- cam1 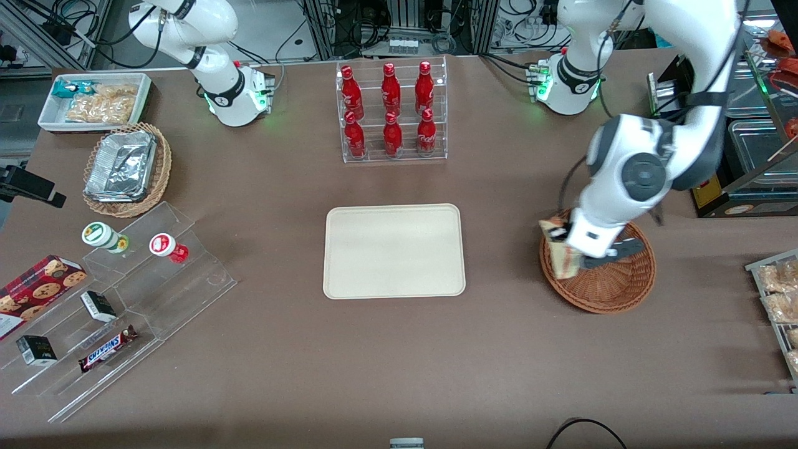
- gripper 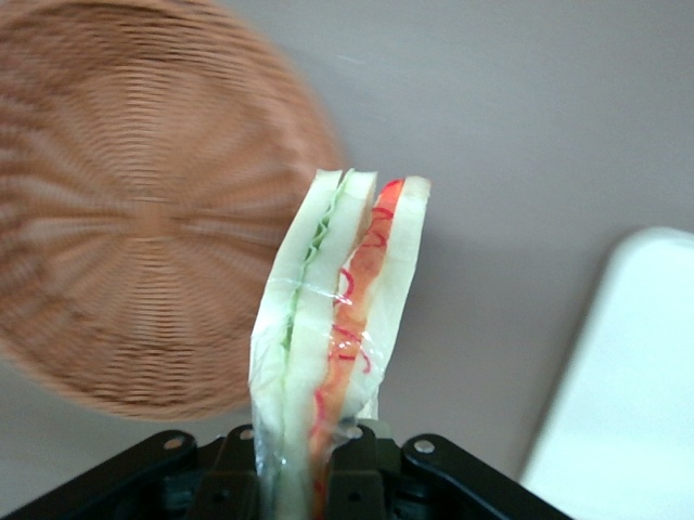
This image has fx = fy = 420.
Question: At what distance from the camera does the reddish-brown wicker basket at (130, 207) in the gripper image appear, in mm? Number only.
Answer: 314

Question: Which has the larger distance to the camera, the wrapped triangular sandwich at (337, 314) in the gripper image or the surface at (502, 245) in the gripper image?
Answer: surface at (502, 245) in the gripper image

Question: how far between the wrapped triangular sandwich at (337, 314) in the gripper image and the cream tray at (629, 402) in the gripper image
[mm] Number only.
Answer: 340

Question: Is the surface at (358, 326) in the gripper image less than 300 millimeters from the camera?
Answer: Yes

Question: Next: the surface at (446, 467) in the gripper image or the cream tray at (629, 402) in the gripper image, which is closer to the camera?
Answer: surface at (446, 467) in the gripper image

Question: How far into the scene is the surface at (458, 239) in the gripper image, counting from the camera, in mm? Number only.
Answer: 321

